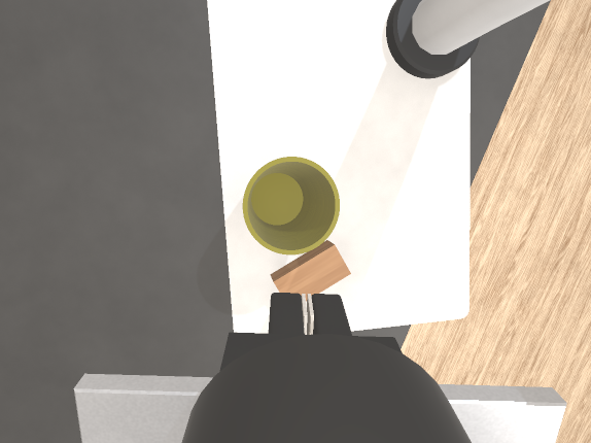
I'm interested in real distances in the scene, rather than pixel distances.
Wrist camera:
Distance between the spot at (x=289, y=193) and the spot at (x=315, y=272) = 8.1 centimetres
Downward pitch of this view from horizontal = 78 degrees
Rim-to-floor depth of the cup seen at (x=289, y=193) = 9.0 centimetres
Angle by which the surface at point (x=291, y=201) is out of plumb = 90 degrees
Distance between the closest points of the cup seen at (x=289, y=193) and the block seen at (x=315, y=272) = 3.2 centimetres
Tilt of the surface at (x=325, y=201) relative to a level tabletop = 86 degrees
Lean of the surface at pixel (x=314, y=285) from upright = 90 degrees
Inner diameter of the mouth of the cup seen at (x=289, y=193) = 6.8 centimetres
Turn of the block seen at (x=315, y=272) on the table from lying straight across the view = 30 degrees
